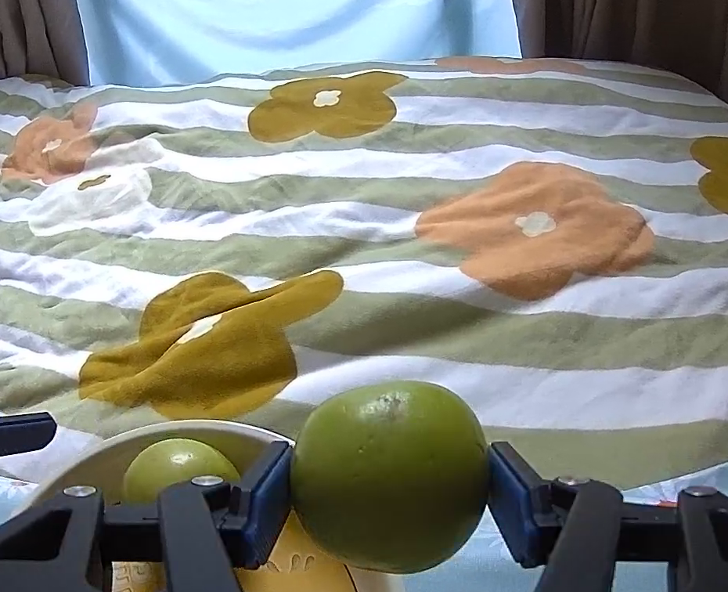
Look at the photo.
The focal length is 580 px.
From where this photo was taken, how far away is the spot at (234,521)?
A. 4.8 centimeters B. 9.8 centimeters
B.
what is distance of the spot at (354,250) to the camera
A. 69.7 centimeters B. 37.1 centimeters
A.
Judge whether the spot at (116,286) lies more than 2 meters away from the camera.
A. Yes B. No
B.
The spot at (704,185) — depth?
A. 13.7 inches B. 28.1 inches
B.
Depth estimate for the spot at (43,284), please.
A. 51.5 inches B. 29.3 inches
B.
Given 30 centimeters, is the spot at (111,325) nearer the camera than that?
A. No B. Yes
A.
